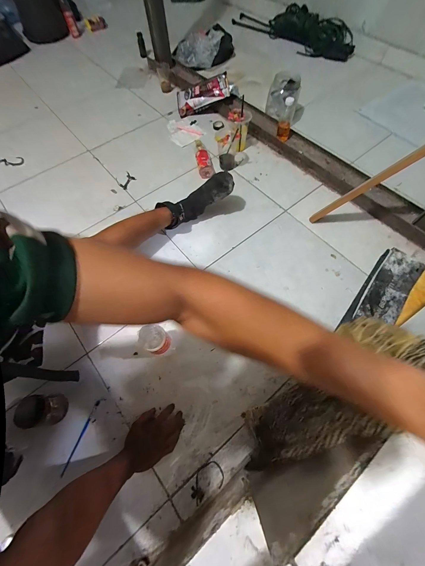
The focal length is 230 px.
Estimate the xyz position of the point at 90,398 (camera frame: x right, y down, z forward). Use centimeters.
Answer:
(-31.3, 29.6, 59.2)

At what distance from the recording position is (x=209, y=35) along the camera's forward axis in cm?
127.1

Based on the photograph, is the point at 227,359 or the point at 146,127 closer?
the point at 227,359

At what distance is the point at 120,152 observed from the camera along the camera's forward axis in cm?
108.9

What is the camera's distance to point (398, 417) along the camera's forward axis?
18.4 cm

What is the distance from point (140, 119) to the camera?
1.177 metres

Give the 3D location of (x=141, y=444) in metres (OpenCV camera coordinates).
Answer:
(-0.160, 0.365, 0.520)

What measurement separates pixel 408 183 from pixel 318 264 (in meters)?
0.887

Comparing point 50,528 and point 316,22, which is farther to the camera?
point 316,22

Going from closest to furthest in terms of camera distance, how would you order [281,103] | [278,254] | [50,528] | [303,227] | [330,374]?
[330,374], [50,528], [278,254], [303,227], [281,103]

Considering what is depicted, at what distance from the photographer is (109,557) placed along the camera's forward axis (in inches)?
18.47

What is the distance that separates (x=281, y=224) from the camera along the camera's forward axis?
0.830 metres

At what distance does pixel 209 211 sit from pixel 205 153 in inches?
10.83

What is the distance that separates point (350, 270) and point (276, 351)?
0.669 metres

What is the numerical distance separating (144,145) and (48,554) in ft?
4.132

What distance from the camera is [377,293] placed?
701mm

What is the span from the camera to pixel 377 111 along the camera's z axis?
1.203 m

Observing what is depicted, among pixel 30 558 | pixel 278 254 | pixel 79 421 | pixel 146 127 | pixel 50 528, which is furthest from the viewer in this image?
pixel 146 127

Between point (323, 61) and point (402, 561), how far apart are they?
6.538 ft

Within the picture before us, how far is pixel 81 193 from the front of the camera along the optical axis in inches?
36.61

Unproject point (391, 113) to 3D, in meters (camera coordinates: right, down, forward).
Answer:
(0.922, -0.874, 1.193)

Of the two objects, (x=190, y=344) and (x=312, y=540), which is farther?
(x=190, y=344)

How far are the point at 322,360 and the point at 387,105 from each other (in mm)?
1601
